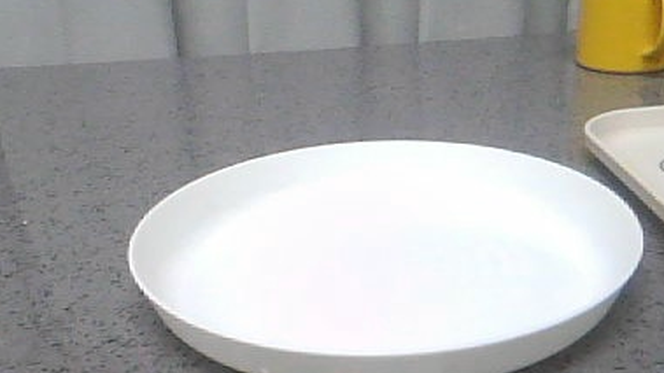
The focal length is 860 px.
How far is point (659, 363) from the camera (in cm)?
26.5
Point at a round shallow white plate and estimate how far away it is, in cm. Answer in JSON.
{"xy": [388, 256], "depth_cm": 33.7}
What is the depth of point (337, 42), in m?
0.69
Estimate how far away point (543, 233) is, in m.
0.35
